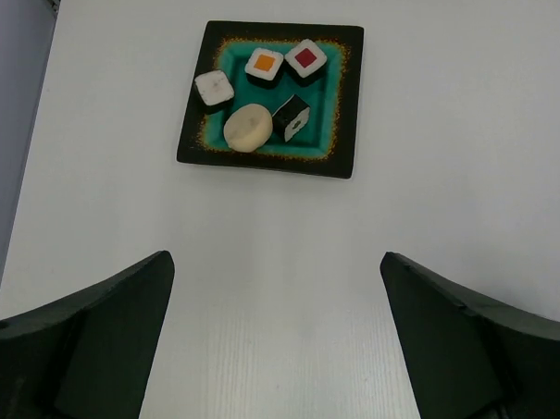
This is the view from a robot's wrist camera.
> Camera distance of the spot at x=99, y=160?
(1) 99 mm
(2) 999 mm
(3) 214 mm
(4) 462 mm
(4) 462 mm
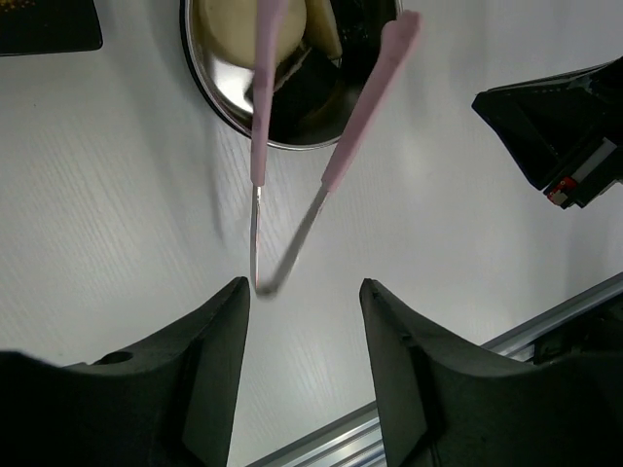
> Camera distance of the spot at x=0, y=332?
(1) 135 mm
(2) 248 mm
(2) 248 mm
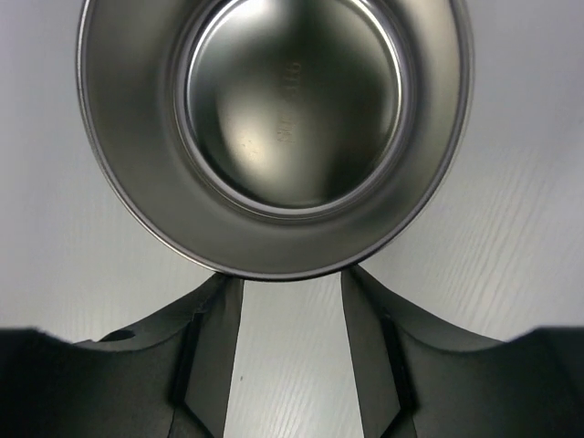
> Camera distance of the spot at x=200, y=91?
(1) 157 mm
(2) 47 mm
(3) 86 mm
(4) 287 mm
(1) 157 mm
